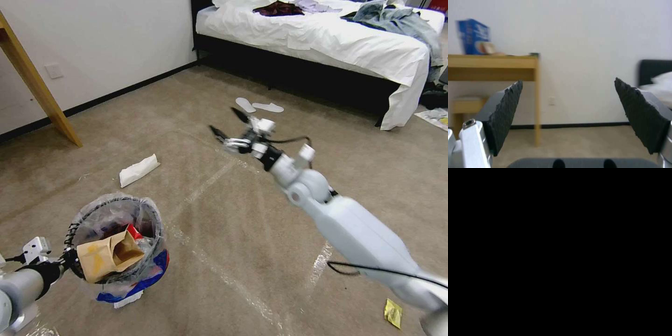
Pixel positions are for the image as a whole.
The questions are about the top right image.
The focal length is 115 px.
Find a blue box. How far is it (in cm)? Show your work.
Pixel: (473, 36)
Edges: (460, 39), (489, 34)
Apparent span = sqrt((489 - 460)^2 + (39 - 34)^2) = 29 px
Physical span ≈ 34.3 cm
Depth = focal length * physical span / apparent span = 115 * 34.3 / 29 = 136.0 cm
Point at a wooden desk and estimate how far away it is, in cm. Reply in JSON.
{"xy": [494, 62], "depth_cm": 127.0}
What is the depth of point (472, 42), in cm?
129.3
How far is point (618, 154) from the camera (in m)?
1.19
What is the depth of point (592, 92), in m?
1.90
